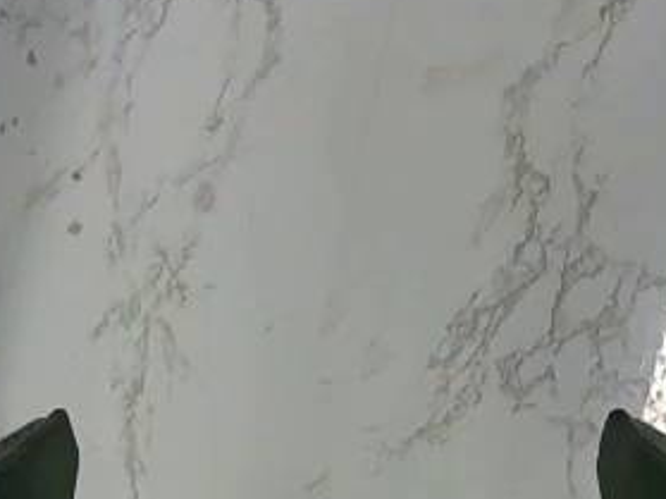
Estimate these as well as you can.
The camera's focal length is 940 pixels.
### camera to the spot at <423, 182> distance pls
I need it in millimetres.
314

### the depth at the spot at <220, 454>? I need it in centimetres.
36.3

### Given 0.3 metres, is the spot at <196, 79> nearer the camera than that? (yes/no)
No

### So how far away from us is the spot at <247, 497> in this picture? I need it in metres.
0.350

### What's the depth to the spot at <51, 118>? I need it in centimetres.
47.1

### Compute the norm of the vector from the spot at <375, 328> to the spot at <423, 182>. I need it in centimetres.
5.2

